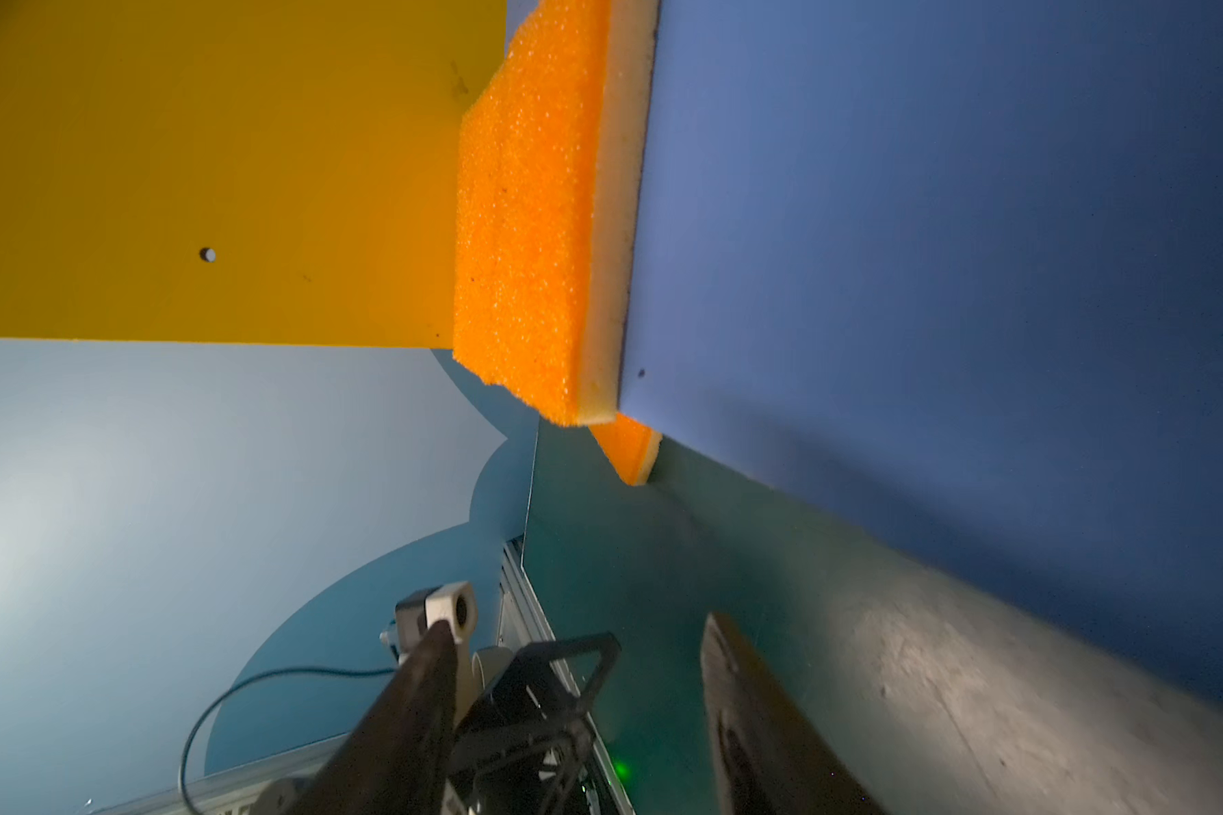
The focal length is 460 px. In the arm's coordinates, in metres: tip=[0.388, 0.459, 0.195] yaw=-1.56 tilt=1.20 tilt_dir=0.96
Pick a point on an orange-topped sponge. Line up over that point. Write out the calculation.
Orange-topped sponge: at (554, 124)
Spot straight below the gripper: (688, 611)
Gap right in the picture ≈ -0.021 m
Gap up in the picture ≈ 0.120 m
Picture right, in the arm's axes = (cos(yaw), sin(yaw)) = (cos(-1.56), sin(-1.56)) = (0.011, -1.000)
Picture up, in the arm's axes = (-sin(yaw), cos(yaw)) = (1.000, 0.011)
Move = gap right * picture right + gap up * picture up = -0.021 * (0.011, -1.000) + 0.120 * (1.000, 0.011) = (0.120, 0.022) m
Goal = tip + move = (0.388, 0.459) + (0.120, 0.022) = (0.508, 0.481) m
Length of the move = sqrt(0.120^2 + 0.022^2) = 0.122 m
Already lined up (within 0.02 m)? 0.122 >= 0.02, so no
